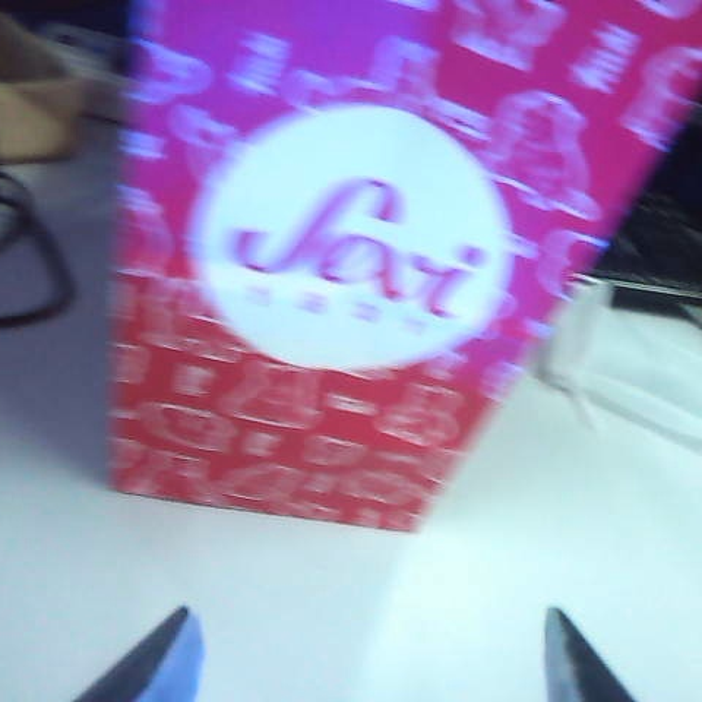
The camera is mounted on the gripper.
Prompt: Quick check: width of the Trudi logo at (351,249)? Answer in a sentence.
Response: From the image, the width of the Trudi logo at (351,249) is estimated at 8.3 centimetres.

